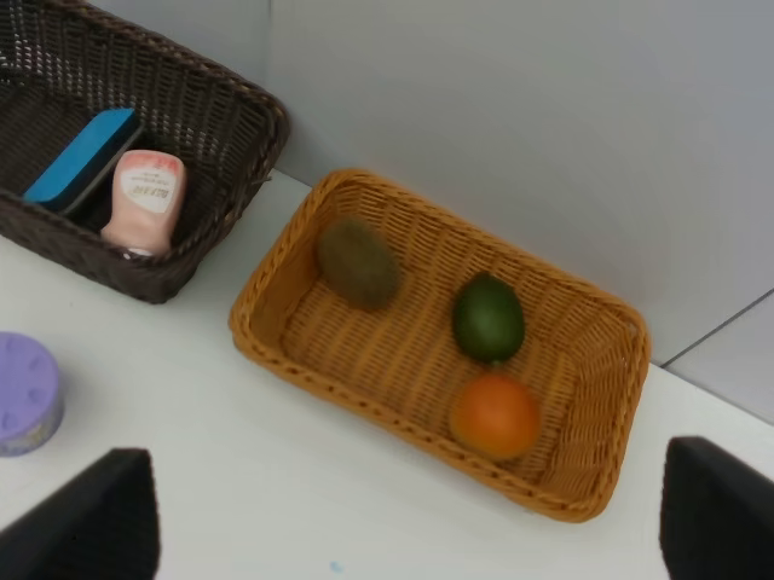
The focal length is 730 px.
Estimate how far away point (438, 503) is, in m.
0.547
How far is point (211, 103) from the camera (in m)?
0.611
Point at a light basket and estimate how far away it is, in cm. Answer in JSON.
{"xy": [260, 291], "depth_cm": 53.2}
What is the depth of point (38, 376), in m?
0.479
